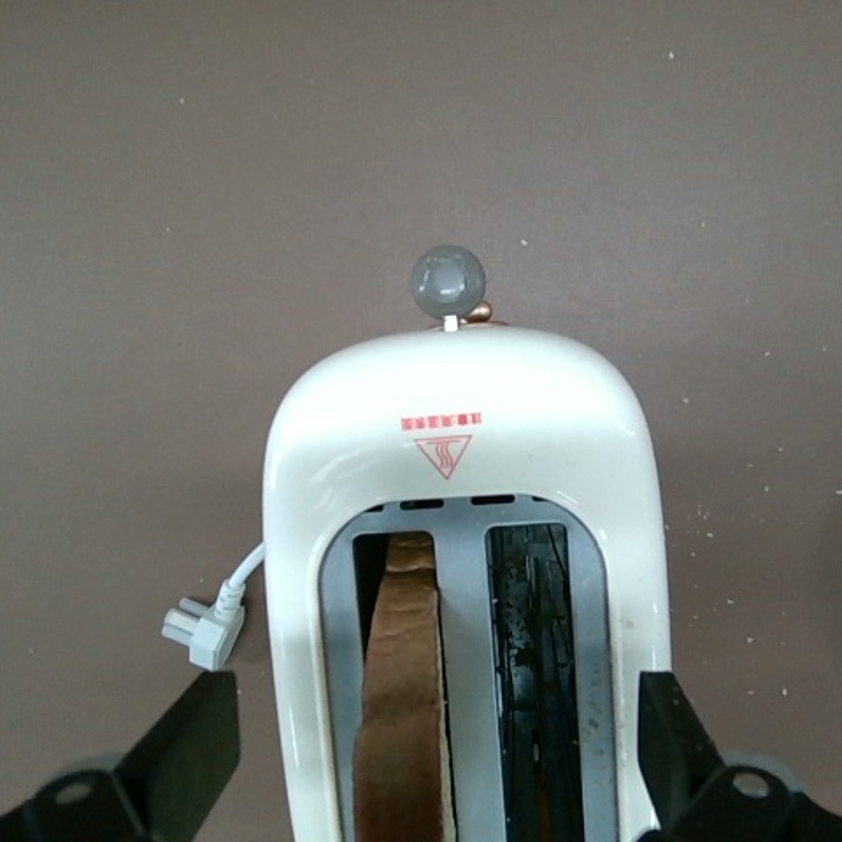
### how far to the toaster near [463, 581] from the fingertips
5.1 cm.

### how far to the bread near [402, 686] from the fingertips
1.2 cm.

